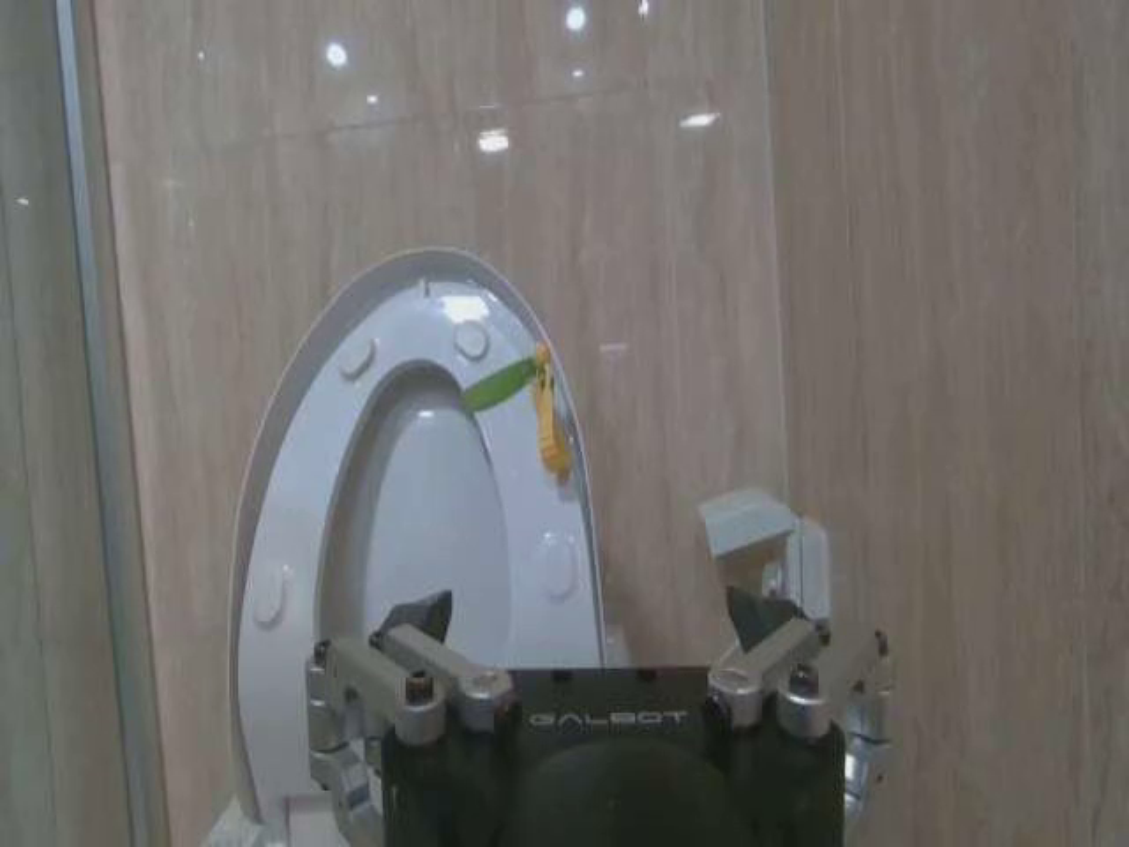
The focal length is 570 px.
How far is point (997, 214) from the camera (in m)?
0.399
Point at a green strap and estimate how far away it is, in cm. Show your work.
Pixel: (503, 383)
Opposite edges: (465, 405), (535, 367)
Size in the image = √((535 − 465)² + (405 − 367)²) = 80 px
Real size ≈ 8.1 cm
Depth = focal length × real size ÷ size in the image = 570 × 8.1 ÷ 80 = 57.7 cm
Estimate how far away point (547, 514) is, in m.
0.561
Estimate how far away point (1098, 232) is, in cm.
32.2
